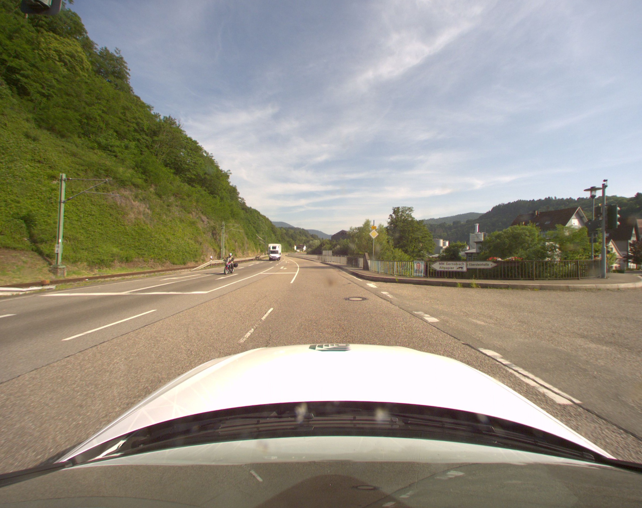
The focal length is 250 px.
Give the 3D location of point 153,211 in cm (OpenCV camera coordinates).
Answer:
(-2446, -608, 3674)

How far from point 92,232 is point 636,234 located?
443ft

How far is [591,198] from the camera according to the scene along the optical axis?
46.0 ft

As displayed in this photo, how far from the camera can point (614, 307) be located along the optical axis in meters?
6.55

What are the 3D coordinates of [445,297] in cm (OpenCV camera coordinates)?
(442, 150, 873)

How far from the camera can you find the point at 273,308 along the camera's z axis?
7.14 meters

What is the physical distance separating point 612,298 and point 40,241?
3464 centimetres

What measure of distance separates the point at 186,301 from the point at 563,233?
2285 inches

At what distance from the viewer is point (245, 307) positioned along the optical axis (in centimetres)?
737

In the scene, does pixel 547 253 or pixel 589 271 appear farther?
pixel 547 253

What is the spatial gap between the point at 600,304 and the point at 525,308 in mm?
2648

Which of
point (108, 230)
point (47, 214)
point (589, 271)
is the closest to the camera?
point (589, 271)

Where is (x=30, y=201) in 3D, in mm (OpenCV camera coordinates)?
(-26545, -4756, 23201)

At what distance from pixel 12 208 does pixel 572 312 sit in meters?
35.8

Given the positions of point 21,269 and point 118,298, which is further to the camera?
point 21,269

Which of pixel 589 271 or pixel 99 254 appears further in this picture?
pixel 99 254

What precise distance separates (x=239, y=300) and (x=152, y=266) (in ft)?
87.2

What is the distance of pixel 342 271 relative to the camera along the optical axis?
22.8 meters

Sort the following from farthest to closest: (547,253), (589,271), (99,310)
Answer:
(547,253) → (589,271) → (99,310)

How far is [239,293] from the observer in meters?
10.4

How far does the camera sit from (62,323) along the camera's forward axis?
603cm

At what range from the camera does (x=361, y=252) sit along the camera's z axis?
2558cm

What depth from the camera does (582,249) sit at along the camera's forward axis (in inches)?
1758
